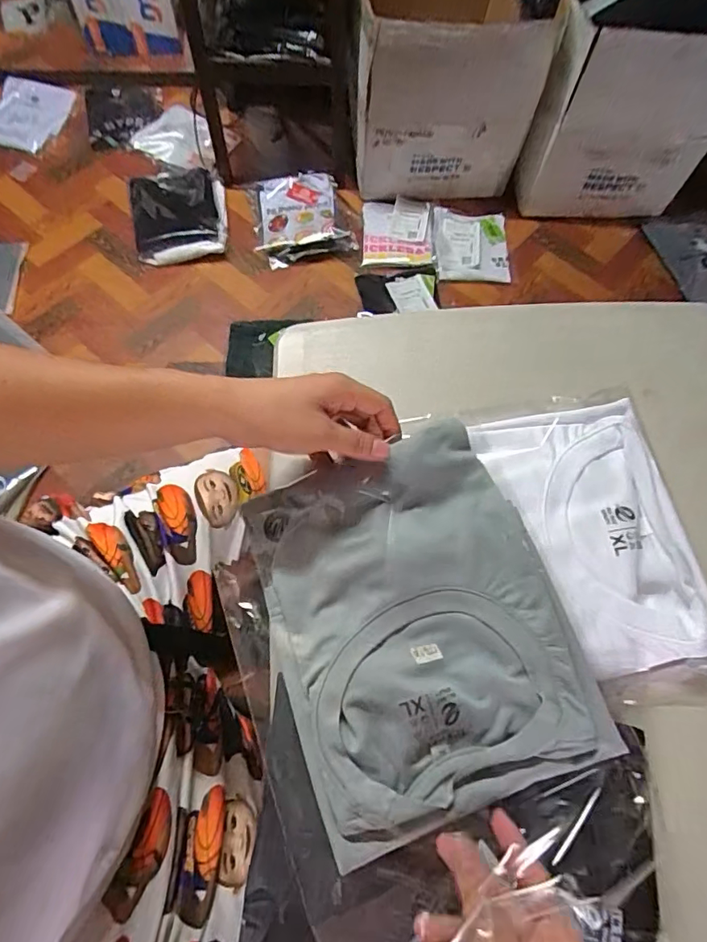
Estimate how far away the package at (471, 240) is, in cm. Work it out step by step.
Endpoints: (433, 245), (507, 245)
True span ~ 20.1 cm
Span in pixels = 507 - 433 = 74 px
Focal length ~ 510 px
Depth = focal length * true span / span in pixels = 510 * 20.1 / 74 = 138.5 cm
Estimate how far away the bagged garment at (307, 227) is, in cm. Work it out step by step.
Endpoints: (256, 231), (356, 231)
True span ~ 27.0 cm
Span in pixels = 356 - 256 = 100 px
Depth = focal length * true span / span in pixels = 510 * 27.0 / 100 = 137.7 cm
